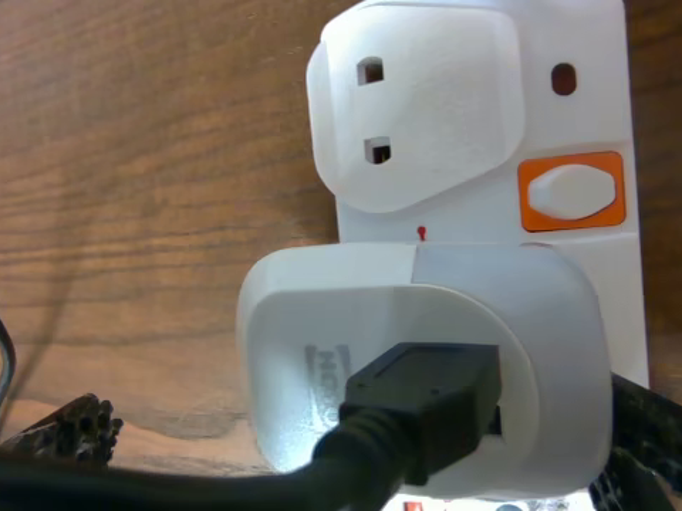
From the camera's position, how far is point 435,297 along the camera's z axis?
0.244 ft

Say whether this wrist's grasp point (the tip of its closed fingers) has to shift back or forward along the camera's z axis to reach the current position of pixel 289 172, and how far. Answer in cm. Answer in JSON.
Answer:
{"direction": "forward", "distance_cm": 5.3}

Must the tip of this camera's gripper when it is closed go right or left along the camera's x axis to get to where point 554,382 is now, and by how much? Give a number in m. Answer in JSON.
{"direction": "right", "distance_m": 0.036}

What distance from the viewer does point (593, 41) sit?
3.76 inches

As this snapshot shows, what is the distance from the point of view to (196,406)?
0.169 metres

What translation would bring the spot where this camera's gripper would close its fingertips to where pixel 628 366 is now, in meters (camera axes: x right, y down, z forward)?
(0.066, -0.010, 0.007)

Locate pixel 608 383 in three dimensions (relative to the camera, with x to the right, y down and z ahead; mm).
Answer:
(41, 20, 71)

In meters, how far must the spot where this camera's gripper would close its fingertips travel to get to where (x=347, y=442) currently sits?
0.056

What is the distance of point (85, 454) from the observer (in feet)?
0.280

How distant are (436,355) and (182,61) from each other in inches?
5.57

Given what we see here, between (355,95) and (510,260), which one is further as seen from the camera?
(355,95)

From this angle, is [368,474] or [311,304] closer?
[368,474]

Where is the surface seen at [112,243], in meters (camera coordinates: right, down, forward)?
(-0.090, -0.005, 0.177)

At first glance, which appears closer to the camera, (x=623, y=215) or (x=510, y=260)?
(x=510, y=260)

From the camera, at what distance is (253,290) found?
0.295 feet

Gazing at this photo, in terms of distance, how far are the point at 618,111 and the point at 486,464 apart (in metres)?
0.075

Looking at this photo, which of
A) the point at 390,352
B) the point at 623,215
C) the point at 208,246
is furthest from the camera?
the point at 208,246

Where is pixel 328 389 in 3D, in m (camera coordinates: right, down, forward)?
(-0.002, 0.024, 0.083)

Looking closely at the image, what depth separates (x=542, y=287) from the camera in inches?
2.90

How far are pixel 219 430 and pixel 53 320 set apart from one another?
0.091 meters

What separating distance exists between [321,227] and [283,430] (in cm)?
7.0

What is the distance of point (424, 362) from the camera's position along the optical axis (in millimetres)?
64

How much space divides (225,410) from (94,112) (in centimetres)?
12.5

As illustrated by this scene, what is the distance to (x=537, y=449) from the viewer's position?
7.2 cm

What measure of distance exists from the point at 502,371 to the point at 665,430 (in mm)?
27

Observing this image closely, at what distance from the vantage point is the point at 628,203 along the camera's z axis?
0.098 metres

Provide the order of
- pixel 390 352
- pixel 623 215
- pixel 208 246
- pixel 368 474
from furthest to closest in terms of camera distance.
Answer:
pixel 208 246 > pixel 623 215 > pixel 390 352 > pixel 368 474
